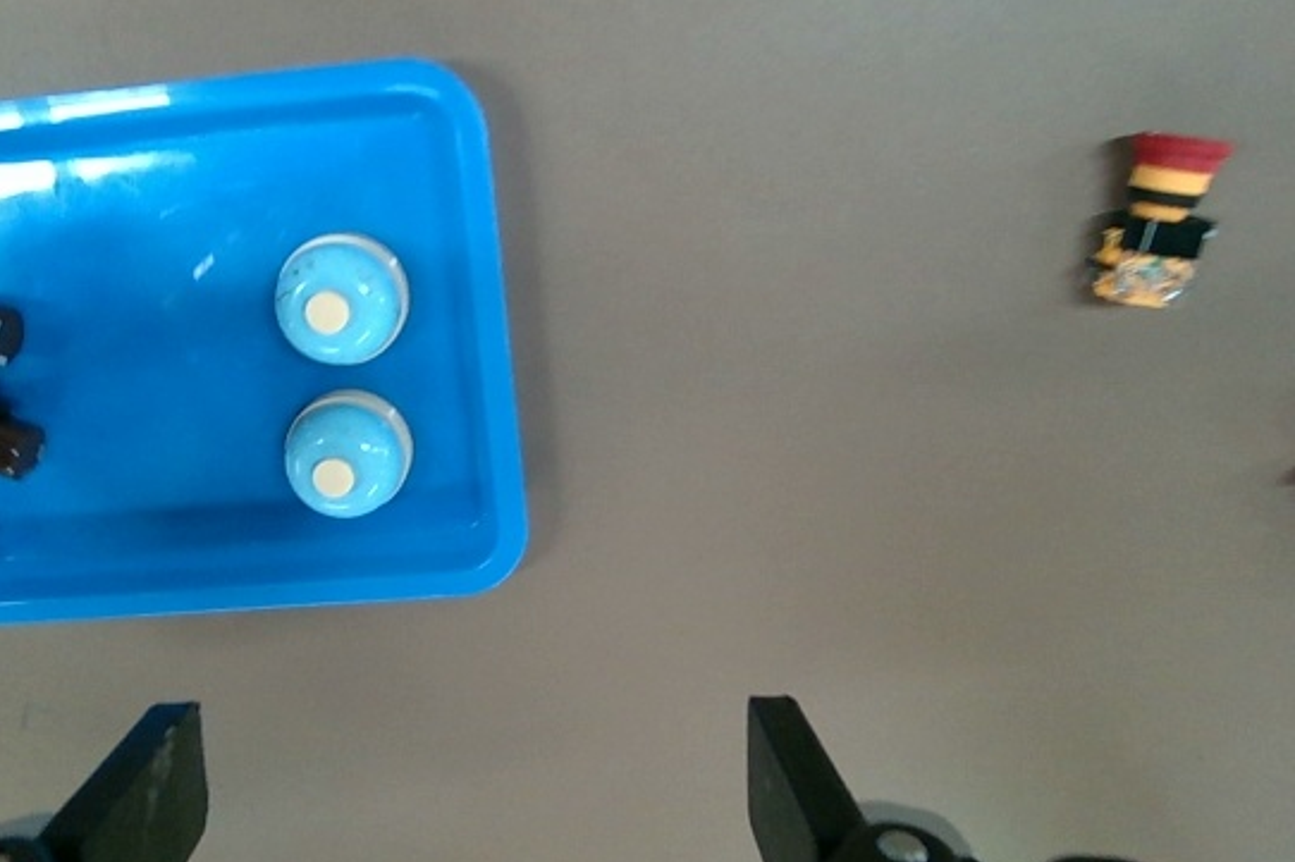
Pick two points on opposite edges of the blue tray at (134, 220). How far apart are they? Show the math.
Real size ≈ 26.4 cm
Edges: (133, 89), (187, 612)
Size in pixels = √((187 − 133)² + (612 − 89)²) = 526 px
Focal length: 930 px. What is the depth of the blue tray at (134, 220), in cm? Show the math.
Depth = focal length × real size / size in pixels = 930 × 26.4 / 526 = 46.7 cm
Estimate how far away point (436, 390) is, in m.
0.476
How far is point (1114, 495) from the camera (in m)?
0.479
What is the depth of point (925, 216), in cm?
44.6
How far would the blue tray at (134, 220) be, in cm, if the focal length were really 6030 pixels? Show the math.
Depth = focal length × real size / size in pixels = 6030 × 26.4 / 526 = 302.6 cm
